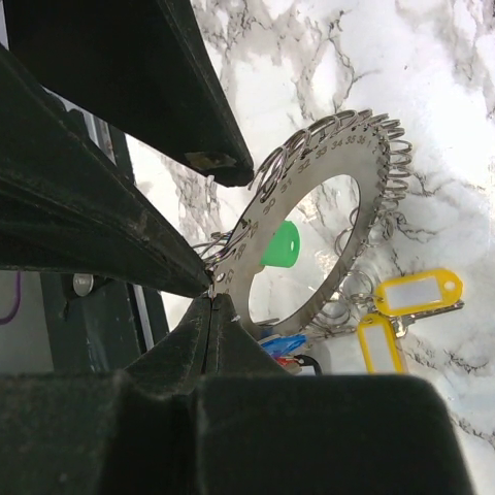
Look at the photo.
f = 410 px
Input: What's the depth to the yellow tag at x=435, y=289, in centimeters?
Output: around 23.5 cm
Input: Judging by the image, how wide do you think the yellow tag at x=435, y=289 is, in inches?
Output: around 0.9 in
